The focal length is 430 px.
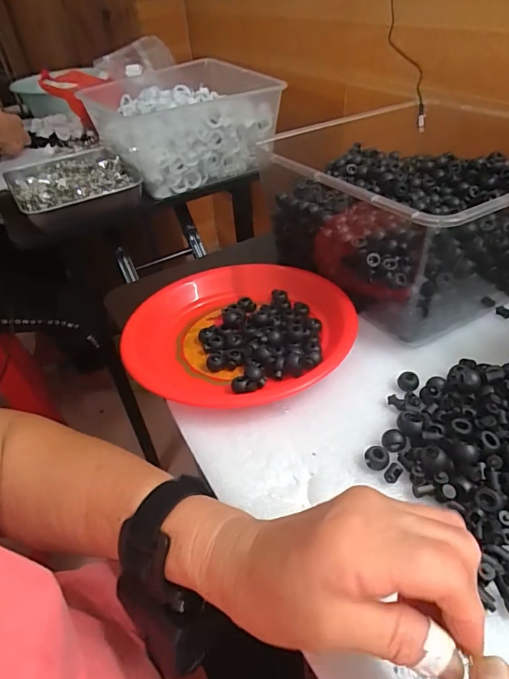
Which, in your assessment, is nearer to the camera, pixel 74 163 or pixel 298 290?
pixel 298 290

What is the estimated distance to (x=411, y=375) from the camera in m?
0.379

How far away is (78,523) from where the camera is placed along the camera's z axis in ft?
0.902

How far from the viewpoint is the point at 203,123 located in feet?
2.297

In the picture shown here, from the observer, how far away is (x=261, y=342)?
0.412 metres

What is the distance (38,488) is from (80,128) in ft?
3.191

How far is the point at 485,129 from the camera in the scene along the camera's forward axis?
0.742 metres

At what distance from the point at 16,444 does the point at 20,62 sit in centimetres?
121.1

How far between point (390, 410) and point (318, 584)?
0.214m

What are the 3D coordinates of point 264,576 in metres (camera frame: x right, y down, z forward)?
(0.005, 0.106, 0.194)

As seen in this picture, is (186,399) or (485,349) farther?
(485,349)

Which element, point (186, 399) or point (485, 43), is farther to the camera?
point (485, 43)

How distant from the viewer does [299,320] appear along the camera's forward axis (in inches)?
17.70

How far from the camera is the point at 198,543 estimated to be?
0.759ft

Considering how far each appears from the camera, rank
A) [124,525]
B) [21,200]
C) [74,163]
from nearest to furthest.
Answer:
[124,525]
[21,200]
[74,163]

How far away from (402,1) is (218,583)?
942 mm

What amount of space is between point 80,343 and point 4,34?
78.8 cm

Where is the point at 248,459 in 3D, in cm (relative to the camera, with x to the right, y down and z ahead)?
(-0.5, 9.4, 34.1)

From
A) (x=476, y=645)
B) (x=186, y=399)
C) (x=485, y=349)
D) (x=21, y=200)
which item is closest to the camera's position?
(x=476, y=645)

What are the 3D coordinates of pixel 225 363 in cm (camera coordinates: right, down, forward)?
(-2.7, 2.2, 40.8)

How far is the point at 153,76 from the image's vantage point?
0.871 metres

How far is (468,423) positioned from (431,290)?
0.121 m

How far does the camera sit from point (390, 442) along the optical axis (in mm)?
331
